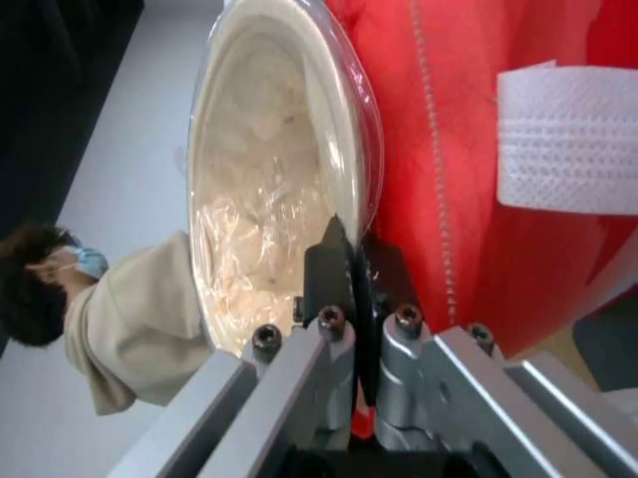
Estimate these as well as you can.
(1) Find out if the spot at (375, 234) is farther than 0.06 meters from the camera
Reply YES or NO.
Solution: YES
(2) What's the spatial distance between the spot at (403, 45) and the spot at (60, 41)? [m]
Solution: 4.615
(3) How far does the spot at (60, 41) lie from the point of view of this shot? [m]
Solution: 3.444
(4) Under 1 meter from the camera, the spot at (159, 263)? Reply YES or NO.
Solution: YES
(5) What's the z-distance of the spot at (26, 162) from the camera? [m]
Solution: 3.129
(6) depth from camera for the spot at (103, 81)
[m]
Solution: 4.045
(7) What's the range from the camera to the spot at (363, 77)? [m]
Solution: 0.135
